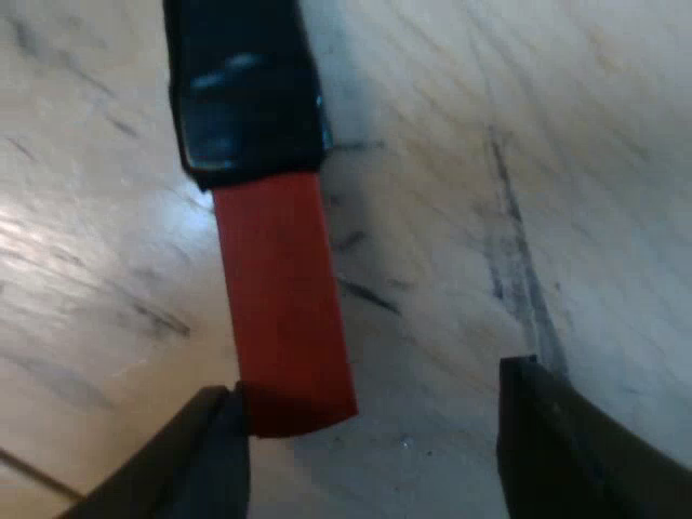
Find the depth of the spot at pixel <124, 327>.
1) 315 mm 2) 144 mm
2
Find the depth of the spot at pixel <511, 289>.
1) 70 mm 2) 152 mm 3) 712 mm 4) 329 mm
2
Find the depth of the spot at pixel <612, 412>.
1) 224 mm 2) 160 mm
2
